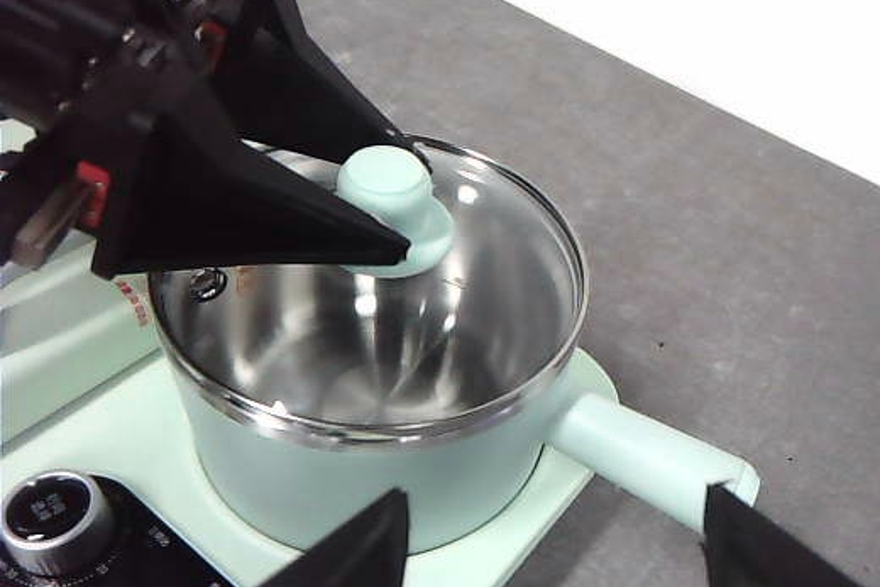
The pot at pixel (341, 386) doesn't move. Which way, right or left, does the knob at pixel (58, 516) need to travel in the image to reach it?

right

To bring the knob over to the pot at pixel (341, 386), does the robot need to move it down or up in the image?

up

